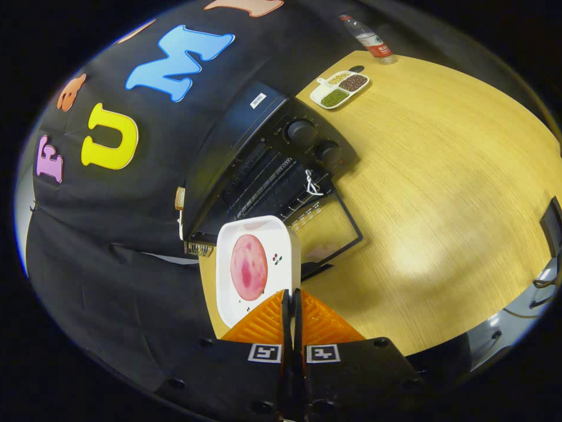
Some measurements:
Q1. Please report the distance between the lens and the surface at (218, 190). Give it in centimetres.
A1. Roughly 27.2 centimetres.

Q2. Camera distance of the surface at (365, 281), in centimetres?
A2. About 24.7 centimetres from the camera.

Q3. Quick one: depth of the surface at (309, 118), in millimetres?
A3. Its depth is about 212 millimetres.

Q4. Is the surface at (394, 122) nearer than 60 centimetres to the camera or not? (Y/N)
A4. Y

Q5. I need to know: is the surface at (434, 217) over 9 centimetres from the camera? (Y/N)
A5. Y

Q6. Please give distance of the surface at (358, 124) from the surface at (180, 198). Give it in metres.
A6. Straight line: 0.522 metres.

